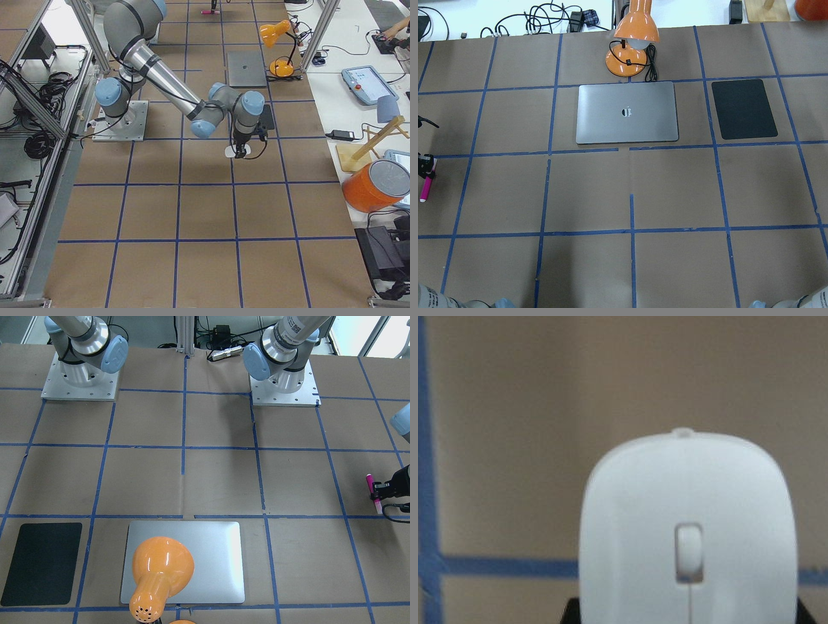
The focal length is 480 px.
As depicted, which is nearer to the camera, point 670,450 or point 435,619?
point 670,450

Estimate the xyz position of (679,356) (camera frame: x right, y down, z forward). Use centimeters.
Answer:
(2.4, -4.9, 20.2)

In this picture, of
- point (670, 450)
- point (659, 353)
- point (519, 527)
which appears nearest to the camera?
point (670, 450)

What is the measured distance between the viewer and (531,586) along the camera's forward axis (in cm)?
23.2

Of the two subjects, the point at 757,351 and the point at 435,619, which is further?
the point at 435,619

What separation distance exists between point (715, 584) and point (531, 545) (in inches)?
4.74

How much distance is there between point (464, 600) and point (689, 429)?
133mm

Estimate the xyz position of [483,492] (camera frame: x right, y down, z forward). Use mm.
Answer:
(-62, 10, 218)

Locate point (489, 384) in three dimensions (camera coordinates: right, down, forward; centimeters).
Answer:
(-5.7, -3.6, 20.5)

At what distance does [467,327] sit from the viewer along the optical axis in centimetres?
19.8

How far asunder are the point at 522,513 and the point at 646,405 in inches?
2.95

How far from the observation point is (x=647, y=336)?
0.200 meters

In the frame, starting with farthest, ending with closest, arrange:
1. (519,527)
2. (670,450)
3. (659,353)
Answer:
(519,527) → (659,353) → (670,450)

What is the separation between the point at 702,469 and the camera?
120 millimetres

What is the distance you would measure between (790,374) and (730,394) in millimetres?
28

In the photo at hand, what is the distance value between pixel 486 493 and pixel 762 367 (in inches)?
5.32

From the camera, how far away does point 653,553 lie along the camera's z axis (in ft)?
0.408

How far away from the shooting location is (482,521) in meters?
0.222

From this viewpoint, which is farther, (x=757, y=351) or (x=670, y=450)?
(x=757, y=351)

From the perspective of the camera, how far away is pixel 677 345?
20.1 centimetres

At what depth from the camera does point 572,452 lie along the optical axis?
214 millimetres

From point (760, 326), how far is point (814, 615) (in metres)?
0.144

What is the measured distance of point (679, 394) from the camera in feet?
0.678
